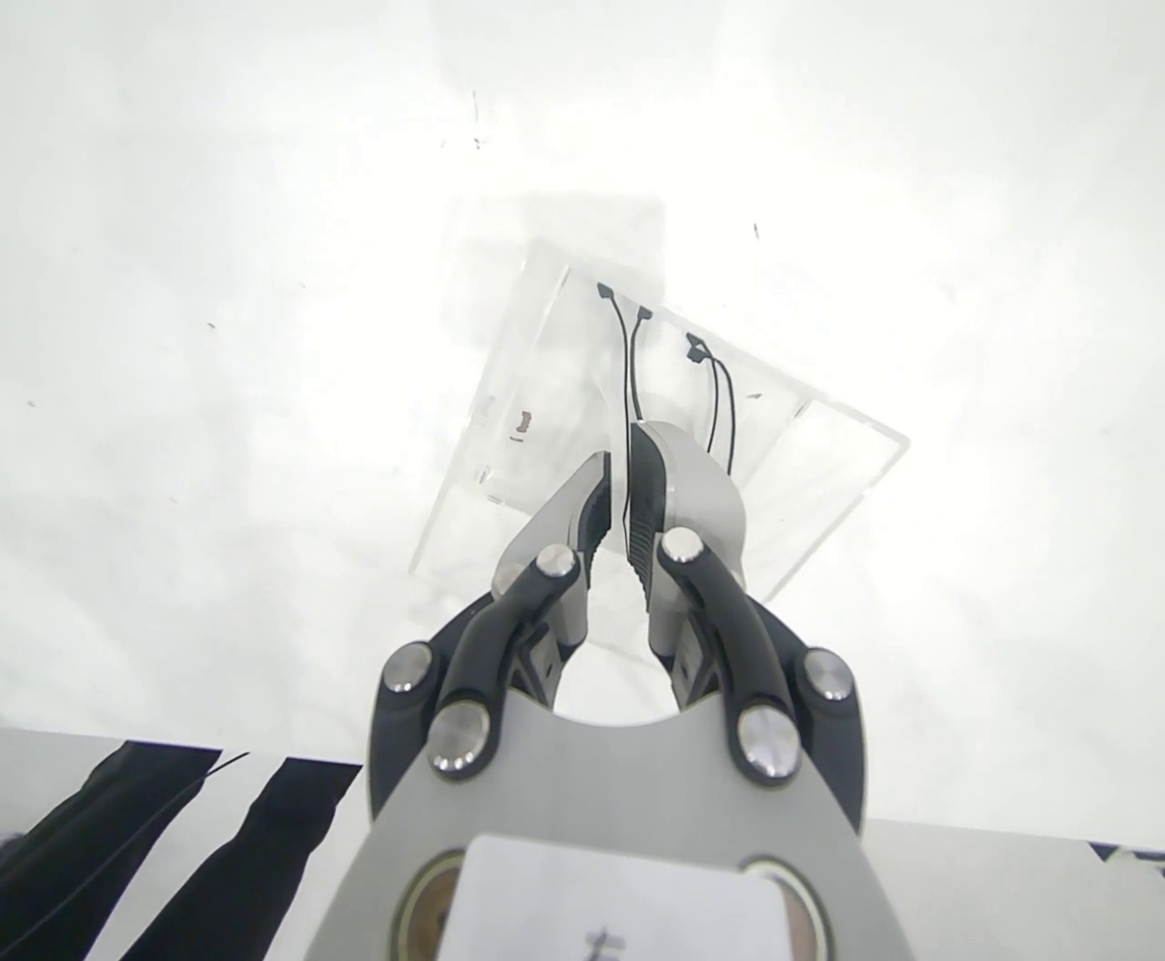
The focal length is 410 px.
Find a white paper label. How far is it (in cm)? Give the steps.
Position in the image: (619, 910)
Endpoints: (453, 898), (785, 898)
Span in pixels = 785 - 453 = 332 px
Actual span ≈ 3.6 cm
Depth = focal length × actual span / span in pixels = 410 × 3.6 / 332 = 4.4 cm
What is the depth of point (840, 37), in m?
0.094
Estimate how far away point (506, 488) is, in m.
0.147
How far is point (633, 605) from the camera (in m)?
0.168
